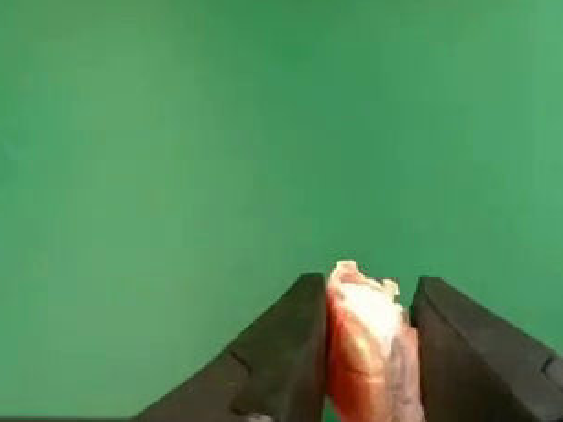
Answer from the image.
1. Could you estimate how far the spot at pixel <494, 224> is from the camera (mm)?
Somewhere near 139 mm.
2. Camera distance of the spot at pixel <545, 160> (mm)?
Its depth is about 145 mm.
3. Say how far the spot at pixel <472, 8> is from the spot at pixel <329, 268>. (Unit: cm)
Best guess: 8.9 cm.
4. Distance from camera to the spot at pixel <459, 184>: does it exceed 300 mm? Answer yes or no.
no
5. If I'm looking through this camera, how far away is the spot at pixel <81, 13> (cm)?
Maybe 16.8 cm.
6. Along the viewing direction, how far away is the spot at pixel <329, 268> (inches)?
Around 5.3 in.
